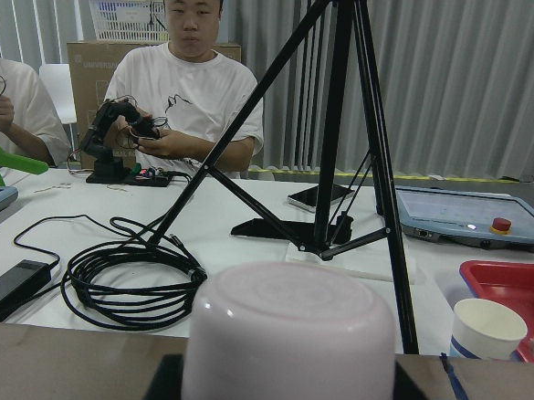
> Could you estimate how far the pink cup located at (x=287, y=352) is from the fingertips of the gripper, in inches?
about 2.5in
